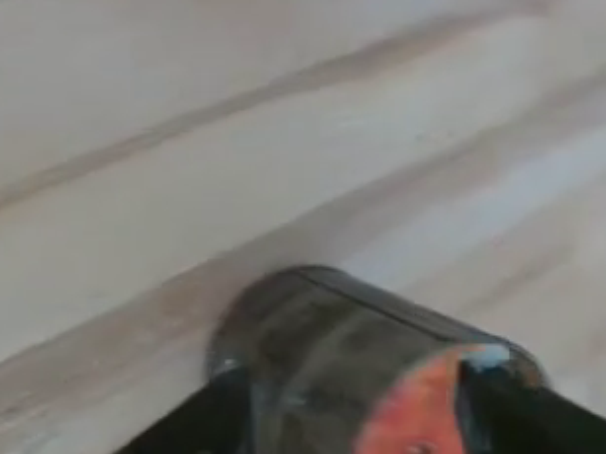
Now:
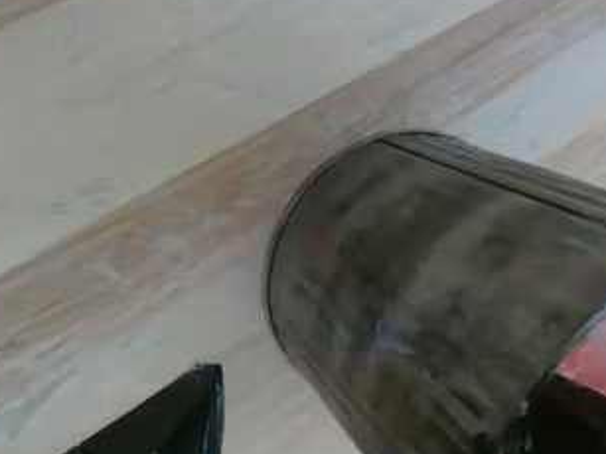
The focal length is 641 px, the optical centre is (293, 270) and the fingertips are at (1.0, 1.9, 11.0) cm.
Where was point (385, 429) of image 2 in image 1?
out of view
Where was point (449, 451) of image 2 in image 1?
out of view
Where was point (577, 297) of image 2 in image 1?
[392, 366]
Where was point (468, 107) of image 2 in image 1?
[351, 251]
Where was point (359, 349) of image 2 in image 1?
[273, 403]
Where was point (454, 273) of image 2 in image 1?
[331, 355]
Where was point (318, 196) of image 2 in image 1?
[247, 307]
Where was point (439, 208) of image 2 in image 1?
[326, 316]
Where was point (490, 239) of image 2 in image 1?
[353, 335]
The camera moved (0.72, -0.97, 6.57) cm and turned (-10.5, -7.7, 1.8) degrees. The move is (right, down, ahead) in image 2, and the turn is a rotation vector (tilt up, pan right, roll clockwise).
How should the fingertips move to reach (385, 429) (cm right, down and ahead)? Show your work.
In image 1: out of view, so can't triangulate
Depth by eye ≈ 11.2 cm
Right of the camera = (x − centre x) × depth ÷ focal length = (385 − 293) × 11.2 ÷ 641 = 1.6 cm
Down from the camera = (y − centre y) × depth ÷ focal length = (429 − 270) × 11.2 ÷ 641 = 2.8 cm
From the fingertips = (right, down, depth) − fingertips = (1.6, 2.8, 11.2) − (1.0, 1.9, 11.0) = (0.6, 0.9, 0.2) cm
Between the fingers? yes
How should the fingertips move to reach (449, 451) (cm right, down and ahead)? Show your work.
In image 1: out of view, so can't triangulate
Depth by eye ≈ 9.6 cm
Right of the camera = (x − centre x) × depth ÷ focal length = (449 − 293) × 9.6 ÷ 641 = 2.3 cm
Down from the camera = (y − centre y) × depth ÷ focal length = (451 − 270) × 9.6 ÷ 641 = 2.7 cm
From the fingertips = (right, down, depth) − fingertips = (2.3, 2.7, 9.6) − (1.0, 1.9, 11.0) = (1.3, 0.8, -1.4) cm
Between the fingers? yes
